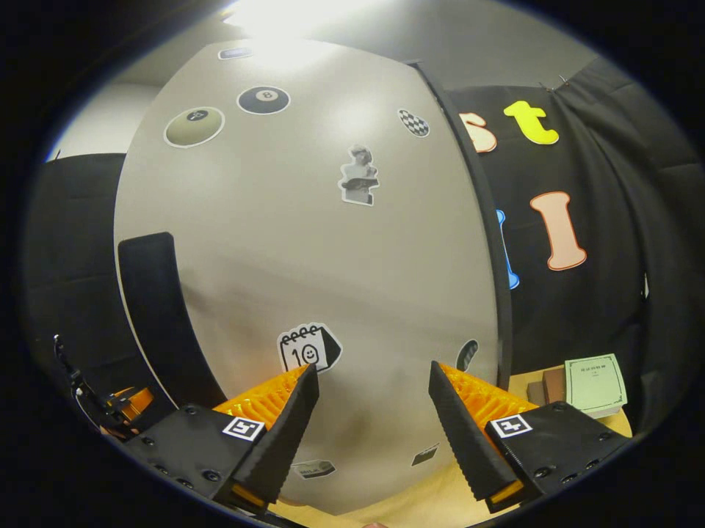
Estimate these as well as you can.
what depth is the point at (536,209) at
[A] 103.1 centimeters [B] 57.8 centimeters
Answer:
B
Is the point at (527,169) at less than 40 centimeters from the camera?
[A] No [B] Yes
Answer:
A
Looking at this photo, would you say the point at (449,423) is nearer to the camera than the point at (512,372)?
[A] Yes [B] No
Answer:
A
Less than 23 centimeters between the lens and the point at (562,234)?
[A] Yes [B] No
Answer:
B
